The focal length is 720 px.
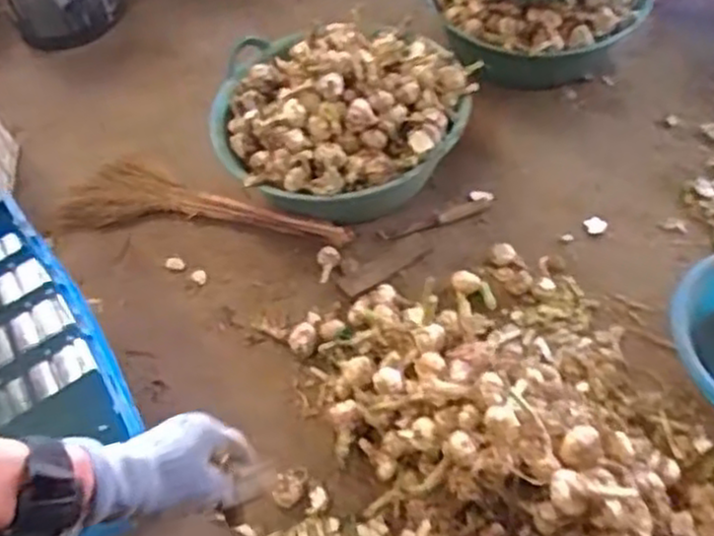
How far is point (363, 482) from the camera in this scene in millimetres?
1290

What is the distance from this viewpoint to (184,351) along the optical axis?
58.75 inches

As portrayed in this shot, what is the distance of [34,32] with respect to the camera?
2192mm

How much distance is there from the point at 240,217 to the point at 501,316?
636 millimetres

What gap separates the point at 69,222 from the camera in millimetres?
1735

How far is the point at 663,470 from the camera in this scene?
117.0cm

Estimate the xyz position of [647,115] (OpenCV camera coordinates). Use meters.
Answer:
(0.743, -0.390, 1.844)

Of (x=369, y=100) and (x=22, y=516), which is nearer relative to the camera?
(x=22, y=516)

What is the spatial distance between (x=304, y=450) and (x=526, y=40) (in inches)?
44.78

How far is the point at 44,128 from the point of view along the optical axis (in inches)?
79.29

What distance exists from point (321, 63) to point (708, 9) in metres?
1.21

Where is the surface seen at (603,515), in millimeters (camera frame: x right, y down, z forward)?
(347, 350, 1016)

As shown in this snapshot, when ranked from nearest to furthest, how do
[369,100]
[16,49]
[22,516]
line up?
[22,516]
[369,100]
[16,49]

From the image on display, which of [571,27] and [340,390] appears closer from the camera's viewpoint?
[340,390]

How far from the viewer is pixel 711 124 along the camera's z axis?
178.7 centimetres

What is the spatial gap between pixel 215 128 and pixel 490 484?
3.401ft

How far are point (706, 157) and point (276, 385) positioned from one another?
115.6cm

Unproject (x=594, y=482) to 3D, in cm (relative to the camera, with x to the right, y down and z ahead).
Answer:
(34.3, 31.0, 104.2)

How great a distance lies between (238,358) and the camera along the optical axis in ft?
4.82

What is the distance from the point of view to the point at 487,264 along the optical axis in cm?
155.4

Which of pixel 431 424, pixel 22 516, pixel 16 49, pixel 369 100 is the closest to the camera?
pixel 22 516

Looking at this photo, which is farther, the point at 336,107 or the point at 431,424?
the point at 336,107

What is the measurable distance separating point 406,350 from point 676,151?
2.992 ft
